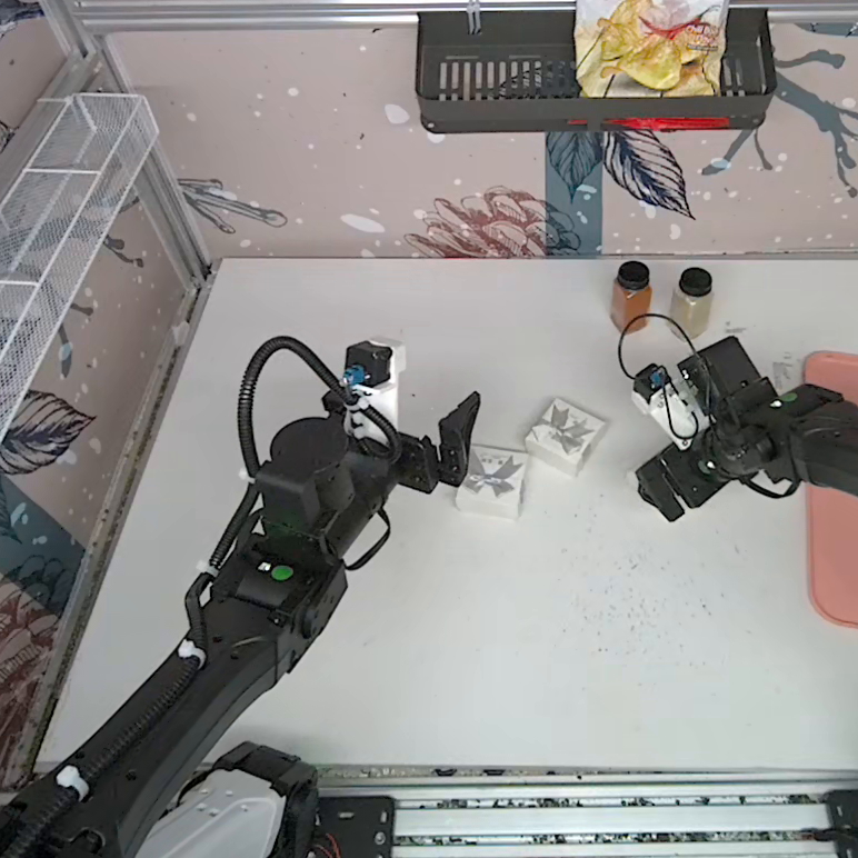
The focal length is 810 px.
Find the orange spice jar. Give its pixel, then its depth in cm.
(631, 289), 108.1 cm
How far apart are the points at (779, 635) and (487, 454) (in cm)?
38.4
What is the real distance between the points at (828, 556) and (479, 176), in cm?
68.0
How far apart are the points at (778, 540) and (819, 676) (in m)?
0.148
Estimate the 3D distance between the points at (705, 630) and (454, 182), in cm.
68.8
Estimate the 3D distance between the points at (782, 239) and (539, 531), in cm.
61.6
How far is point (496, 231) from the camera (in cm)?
123.9
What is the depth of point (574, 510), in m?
0.968
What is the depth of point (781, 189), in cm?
119.3
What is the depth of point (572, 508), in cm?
96.9
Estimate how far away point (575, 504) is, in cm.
97.0
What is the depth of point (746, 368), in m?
0.756
